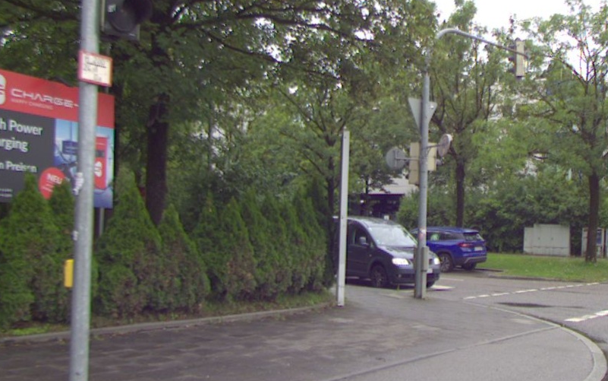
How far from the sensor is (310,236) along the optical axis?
11.8 meters

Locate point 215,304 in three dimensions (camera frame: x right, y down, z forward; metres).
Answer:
(-1.14, 1.45, 9.94)

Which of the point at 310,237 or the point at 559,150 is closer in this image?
the point at 310,237

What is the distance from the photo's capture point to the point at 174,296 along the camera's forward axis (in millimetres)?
9202

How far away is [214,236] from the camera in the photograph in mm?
10152

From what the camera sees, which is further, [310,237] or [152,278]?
[310,237]

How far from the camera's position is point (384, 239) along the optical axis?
782 inches

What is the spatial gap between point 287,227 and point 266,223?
0.43 m

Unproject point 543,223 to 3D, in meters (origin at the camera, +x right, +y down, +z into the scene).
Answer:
(13.26, 1.74, 40.64)

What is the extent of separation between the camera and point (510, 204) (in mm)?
41689

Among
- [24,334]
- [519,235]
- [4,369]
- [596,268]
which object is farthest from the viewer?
[519,235]

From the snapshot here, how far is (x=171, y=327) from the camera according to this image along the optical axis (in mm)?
8904

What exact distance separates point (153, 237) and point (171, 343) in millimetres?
1411

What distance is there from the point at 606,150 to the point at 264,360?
84.7ft

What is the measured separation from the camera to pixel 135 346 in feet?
25.3

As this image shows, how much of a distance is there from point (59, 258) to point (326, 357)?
9.57 ft

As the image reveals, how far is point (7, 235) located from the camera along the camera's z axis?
7.72 meters

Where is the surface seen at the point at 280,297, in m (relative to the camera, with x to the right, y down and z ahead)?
(-0.33, 1.54, 11.23)

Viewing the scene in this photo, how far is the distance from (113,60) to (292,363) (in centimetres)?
324

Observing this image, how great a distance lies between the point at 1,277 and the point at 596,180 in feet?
85.5

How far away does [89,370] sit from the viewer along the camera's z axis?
646 cm

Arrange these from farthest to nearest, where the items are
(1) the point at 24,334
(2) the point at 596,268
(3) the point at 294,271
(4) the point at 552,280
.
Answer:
(2) the point at 596,268
(4) the point at 552,280
(3) the point at 294,271
(1) the point at 24,334

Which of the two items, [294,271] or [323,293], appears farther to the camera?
[323,293]
